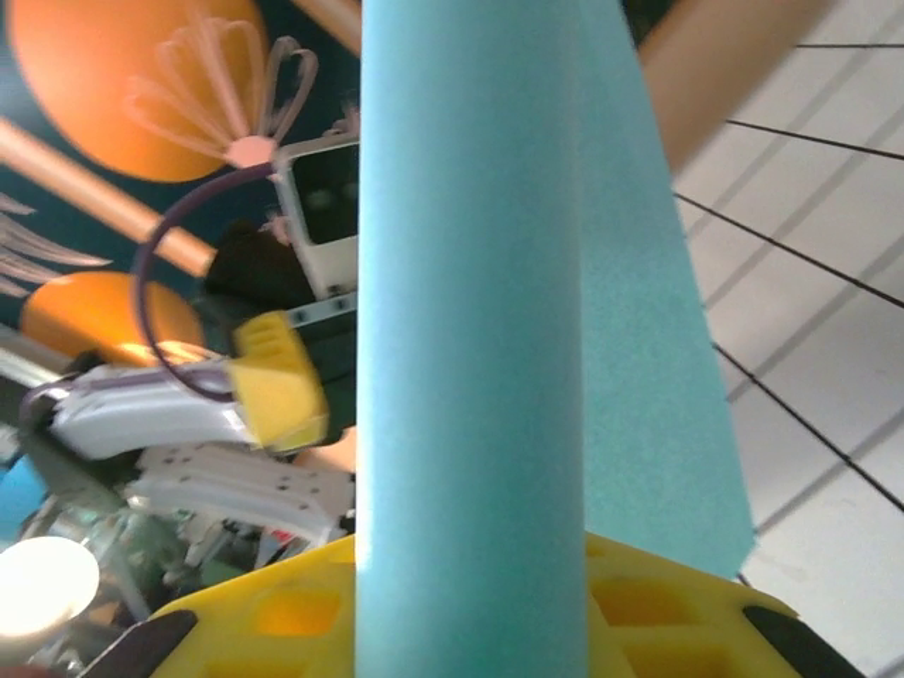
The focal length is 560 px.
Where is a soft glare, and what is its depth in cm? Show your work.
Pixel: (48, 572)
Edges: (50, 537), (50, 627)
Span in the image = 627 - 537 = 90 px
Actual span ≈ 11.8 cm
Distance = focal length * actual span / span in the image = 560 * 11.8 / 90 = 73.4 cm
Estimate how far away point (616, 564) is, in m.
0.073
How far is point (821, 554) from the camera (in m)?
0.336
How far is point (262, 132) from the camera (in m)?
0.657
